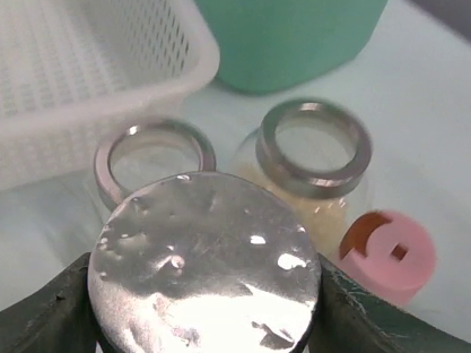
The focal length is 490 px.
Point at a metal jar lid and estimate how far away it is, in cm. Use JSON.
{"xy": [205, 268], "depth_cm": 11.7}
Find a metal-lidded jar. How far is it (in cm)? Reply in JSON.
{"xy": [304, 155], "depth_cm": 28.9}
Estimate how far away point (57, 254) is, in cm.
35.1
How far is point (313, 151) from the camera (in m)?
0.291
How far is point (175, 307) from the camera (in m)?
0.112
